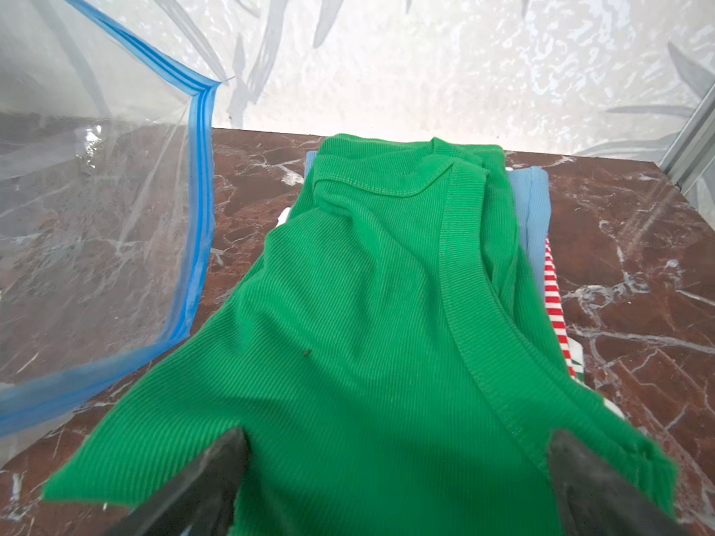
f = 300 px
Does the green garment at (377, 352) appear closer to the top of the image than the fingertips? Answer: Yes
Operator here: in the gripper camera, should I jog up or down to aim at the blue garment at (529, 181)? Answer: Up
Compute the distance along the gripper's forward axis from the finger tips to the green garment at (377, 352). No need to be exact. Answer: 0.05 metres
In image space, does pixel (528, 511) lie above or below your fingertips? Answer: Below
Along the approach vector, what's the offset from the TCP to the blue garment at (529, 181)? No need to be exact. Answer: 0.19 metres
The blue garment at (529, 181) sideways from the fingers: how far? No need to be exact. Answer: Right by 0.11 metres
